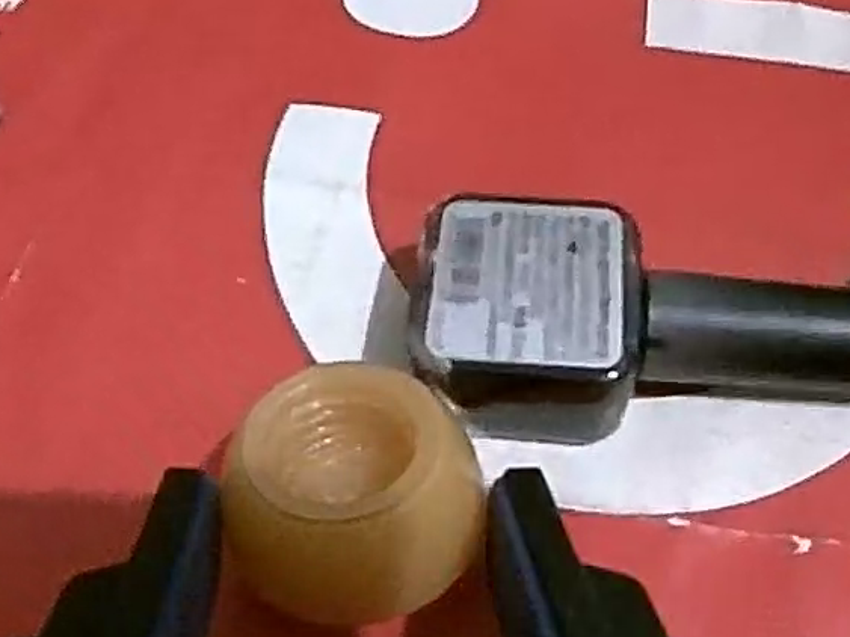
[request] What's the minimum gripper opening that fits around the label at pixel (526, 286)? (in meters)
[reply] I'd say 0.028 m.
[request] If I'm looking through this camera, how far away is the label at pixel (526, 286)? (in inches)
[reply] About 5.2 in.
